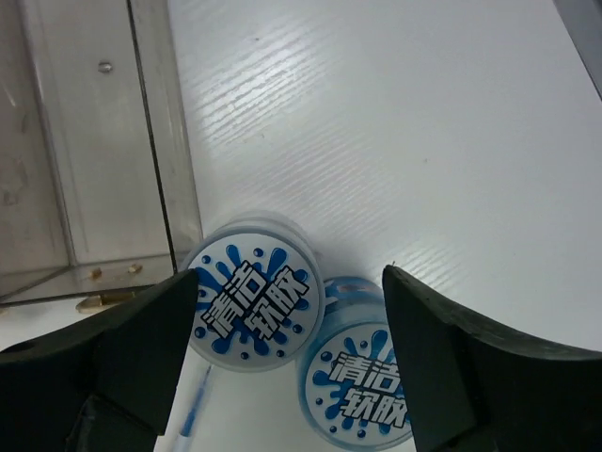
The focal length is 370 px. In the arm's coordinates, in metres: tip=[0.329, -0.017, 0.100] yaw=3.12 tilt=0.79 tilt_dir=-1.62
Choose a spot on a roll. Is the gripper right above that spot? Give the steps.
Roll: at (254, 306)
Spot straight below the gripper: (290, 274)
Error right in the picture ≈ -0.015 m
Error up in the picture ≈ -0.013 m
Picture right, in the arm's axes = (cos(yaw), sin(yaw)) = (cos(3.12), sin(3.12)) = (-1.000, 0.022)
Picture up, in the arm's axes = (-sin(yaw), cos(yaw)) = (-0.022, -1.000)
Move = error right × picture right + error up × picture up = -0.015 × (-1.000, 0.022) + (-0.013) × (-0.022, -1.000) = (0.015, 0.013) m
Target = tip + move = (0.329, -0.017) + (0.015, 0.013) = (0.344, -0.004) m
Distance to move = √(0.015² + 0.013²) = 0.01985 m
Lined up (within 0.02 m)? 0.01985 < 0.02, so yes
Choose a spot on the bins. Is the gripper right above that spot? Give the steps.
Bins: at (179, 188)
Spot straight below the gripper: (290, 274)
Error right in the picture ≈ -0.064 m
Error up in the picture ≈ 0.037 m
Picture right, in the arm's axes = (cos(yaw), sin(yaw)) = (cos(3.12), sin(3.12)) = (-1.000, 0.022)
Picture up, in the arm's axes = (-sin(yaw), cos(yaw)) = (-0.022, -1.000)
Move = error right × picture right + error up × picture up = -0.064 × (-1.000, 0.022) + 0.037 × (-0.022, -1.000) = (0.063, -0.038) m
Target = tip + move = (0.329, -0.017) + (0.063, -0.038) = (0.392, -0.055) m
Distance to move = √(0.063² + (-0.038)²) = 0.074 m
Lined up (within 0.02 m)? 0.074 ≥ 0.02, so no
